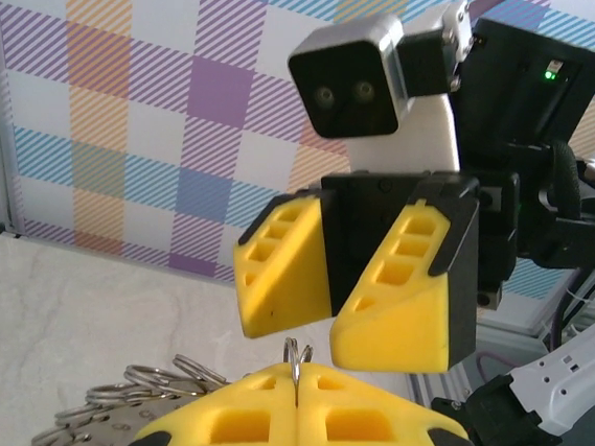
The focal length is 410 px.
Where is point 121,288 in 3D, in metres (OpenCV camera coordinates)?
(-0.272, 0.102, 0.629)

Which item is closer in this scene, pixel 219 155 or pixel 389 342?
pixel 389 342

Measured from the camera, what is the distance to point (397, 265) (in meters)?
0.13

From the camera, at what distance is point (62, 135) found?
646 millimetres

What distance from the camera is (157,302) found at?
62.6cm

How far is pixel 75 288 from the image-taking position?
60.6 cm

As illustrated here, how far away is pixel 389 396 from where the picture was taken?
0.07m

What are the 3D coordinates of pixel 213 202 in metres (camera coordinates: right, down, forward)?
(-0.142, -0.035, 0.698)

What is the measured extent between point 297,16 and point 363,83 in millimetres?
447

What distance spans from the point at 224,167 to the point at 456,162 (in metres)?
0.52

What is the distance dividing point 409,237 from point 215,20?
1.703ft

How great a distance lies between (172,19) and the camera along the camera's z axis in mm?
554

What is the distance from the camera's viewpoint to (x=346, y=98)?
0.545 feet

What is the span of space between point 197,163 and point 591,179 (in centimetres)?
53.2

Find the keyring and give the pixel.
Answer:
(121, 397)

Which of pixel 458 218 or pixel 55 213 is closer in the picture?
pixel 458 218

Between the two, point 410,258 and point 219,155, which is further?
point 219,155

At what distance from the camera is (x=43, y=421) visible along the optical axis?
44.0 centimetres
